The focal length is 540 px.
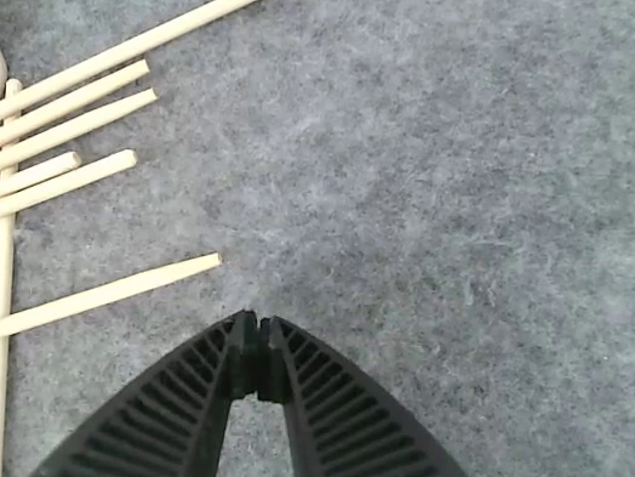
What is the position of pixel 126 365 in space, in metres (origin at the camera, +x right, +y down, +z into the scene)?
(-0.057, 0.038, 0.163)

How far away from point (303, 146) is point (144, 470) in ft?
0.382

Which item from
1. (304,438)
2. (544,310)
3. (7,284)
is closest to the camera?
(304,438)

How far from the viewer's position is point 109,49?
20.0cm

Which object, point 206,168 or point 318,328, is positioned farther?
point 206,168

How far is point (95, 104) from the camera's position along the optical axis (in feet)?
0.632

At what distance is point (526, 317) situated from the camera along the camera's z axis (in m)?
0.151

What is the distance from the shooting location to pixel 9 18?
0.212m

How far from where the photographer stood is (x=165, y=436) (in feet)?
0.290

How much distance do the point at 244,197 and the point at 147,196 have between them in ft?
0.109

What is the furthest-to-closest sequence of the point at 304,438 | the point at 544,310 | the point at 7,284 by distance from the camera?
the point at 7,284 > the point at 544,310 > the point at 304,438

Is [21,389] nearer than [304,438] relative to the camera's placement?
No

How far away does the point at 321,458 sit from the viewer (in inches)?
3.35

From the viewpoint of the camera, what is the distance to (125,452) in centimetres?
8.4

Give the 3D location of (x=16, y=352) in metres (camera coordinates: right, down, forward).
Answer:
(-0.094, 0.036, 0.169)

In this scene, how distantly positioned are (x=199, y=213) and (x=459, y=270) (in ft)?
0.269

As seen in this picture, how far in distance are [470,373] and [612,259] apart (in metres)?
0.050

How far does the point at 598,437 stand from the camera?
140 mm

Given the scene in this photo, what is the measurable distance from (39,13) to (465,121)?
167 mm

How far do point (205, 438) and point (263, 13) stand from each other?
15.2 cm

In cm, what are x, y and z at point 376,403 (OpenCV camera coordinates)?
(1.0, 2.9, 9.8)

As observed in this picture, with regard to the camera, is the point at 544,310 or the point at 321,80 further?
the point at 321,80

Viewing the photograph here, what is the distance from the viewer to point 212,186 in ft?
0.579
